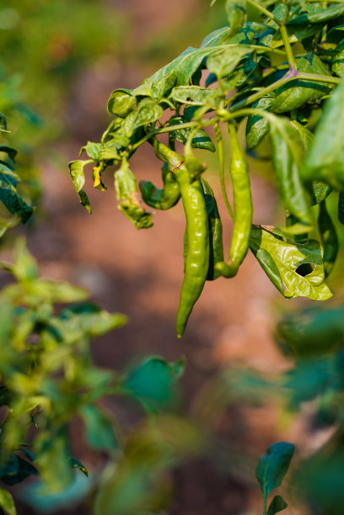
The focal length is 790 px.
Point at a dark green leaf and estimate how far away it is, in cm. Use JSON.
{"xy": [274, 466], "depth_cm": 48.1}
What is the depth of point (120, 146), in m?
0.411
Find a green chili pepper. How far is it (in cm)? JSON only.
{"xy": [192, 246], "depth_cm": 42.7}
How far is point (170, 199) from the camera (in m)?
0.448
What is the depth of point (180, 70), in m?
0.436
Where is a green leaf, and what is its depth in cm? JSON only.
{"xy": [289, 170], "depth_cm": 37.5}
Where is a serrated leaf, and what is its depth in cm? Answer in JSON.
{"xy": [290, 264], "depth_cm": 44.7}
